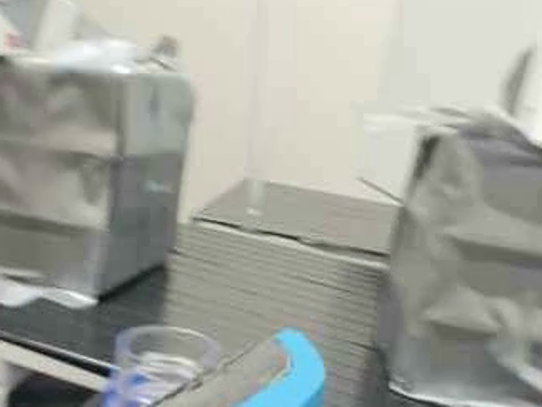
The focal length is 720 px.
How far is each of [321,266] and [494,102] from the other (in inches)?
5.73

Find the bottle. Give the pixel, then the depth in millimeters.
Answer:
(162, 356), 246 millimeters

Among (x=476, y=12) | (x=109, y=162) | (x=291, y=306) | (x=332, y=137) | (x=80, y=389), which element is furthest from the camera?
(x=332, y=137)

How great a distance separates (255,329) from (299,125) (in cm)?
78.9

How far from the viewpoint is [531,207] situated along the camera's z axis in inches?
11.72

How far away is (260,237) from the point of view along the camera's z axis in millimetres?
554

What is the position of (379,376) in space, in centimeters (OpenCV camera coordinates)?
(4.9, 7.8, 32.9)

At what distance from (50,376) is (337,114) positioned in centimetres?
85.5

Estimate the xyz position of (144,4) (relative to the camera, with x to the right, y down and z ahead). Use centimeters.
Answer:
(-20.0, -31.3, 115.9)

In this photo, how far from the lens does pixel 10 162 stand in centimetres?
35.4

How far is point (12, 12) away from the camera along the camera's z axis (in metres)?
0.348

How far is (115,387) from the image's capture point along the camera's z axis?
23.8 cm

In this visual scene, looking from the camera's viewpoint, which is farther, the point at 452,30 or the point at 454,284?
the point at 452,30

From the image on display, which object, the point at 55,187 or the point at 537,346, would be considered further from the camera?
the point at 55,187

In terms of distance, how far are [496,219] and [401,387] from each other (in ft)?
0.265

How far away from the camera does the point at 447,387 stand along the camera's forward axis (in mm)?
312

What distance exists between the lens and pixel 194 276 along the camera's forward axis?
1.385 ft

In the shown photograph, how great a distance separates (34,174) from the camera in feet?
1.155
